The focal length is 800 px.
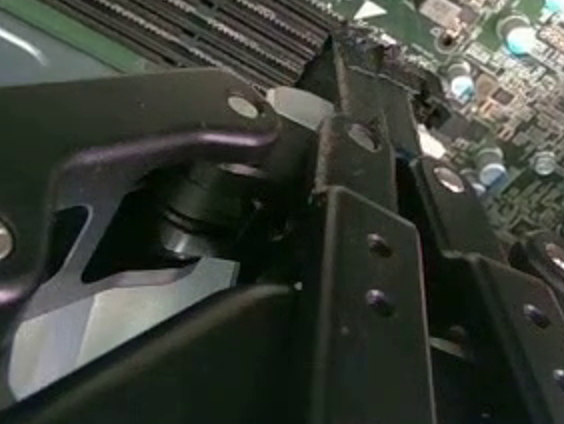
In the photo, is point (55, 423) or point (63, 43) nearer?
point (55, 423)

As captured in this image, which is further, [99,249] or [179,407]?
[99,249]

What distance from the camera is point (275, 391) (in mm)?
77

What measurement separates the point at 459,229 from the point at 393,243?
0.02m

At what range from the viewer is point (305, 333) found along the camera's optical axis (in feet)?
0.26

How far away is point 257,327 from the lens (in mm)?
83

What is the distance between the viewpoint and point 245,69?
0.711 ft

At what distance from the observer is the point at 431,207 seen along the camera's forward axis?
0.12m

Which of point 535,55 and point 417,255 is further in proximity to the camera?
point 535,55

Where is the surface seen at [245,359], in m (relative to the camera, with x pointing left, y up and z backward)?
(0.004, -0.014, -0.079)

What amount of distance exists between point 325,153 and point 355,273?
0.03 meters

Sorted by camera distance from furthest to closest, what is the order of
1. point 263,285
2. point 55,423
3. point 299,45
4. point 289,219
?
point 299,45
point 289,219
point 263,285
point 55,423

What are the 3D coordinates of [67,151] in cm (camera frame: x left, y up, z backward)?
(2.3, 0.7, -8.6)

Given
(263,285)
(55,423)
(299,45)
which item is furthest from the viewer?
(299,45)

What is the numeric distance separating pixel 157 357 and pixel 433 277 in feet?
0.15

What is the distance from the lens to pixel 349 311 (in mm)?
80

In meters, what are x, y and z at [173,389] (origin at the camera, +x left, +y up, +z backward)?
(0.010, -0.015, -0.072)

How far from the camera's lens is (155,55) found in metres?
0.21

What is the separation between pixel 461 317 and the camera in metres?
0.10

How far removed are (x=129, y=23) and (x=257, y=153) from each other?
11.6 centimetres

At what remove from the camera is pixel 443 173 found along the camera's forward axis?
0.419 feet

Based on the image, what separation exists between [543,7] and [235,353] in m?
0.16
